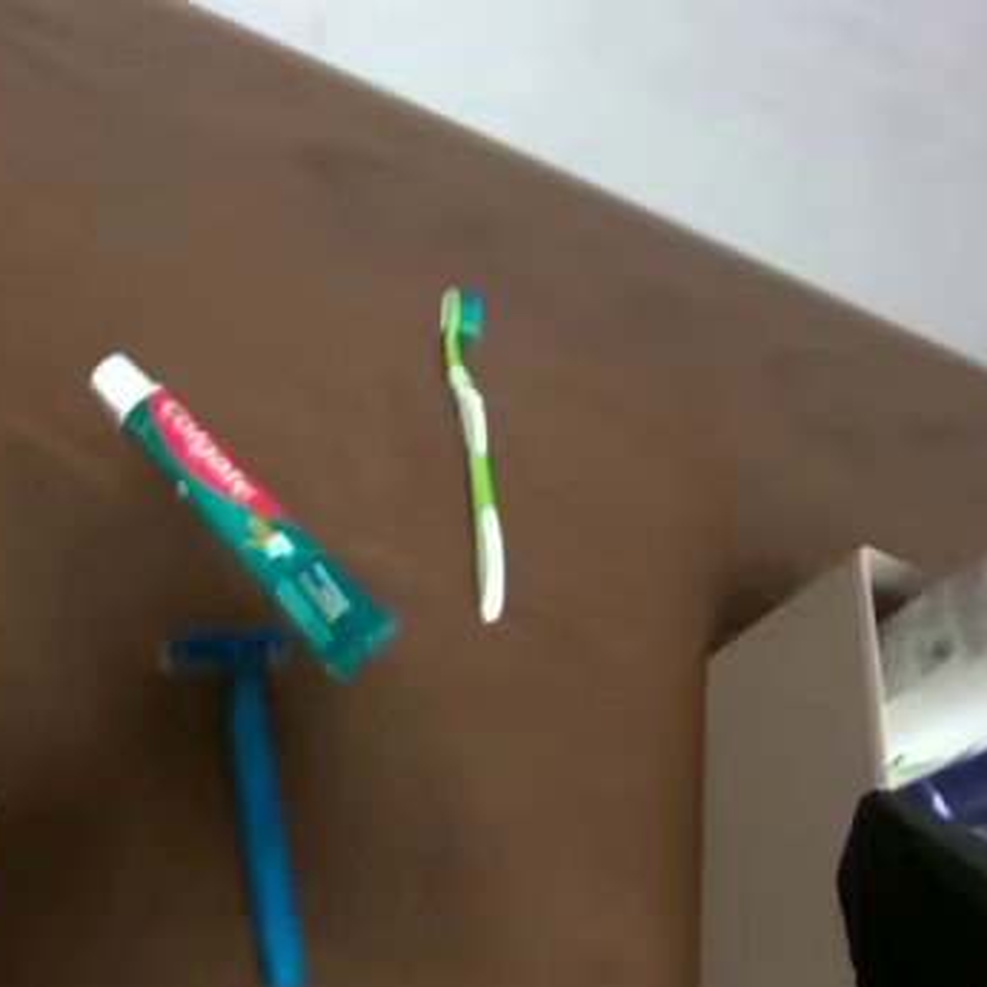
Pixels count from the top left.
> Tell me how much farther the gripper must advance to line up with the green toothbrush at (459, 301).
38.5 cm ahead.
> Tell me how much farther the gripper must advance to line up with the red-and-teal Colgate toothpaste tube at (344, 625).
20.8 cm ahead.
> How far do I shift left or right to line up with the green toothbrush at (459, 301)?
Best guess: 3.8 cm right.
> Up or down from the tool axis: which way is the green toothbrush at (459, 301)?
It's down in the gripper's frame.
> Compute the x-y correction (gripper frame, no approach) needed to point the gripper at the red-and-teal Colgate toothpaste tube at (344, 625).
Move 1.3 cm left and 10.7 cm down.
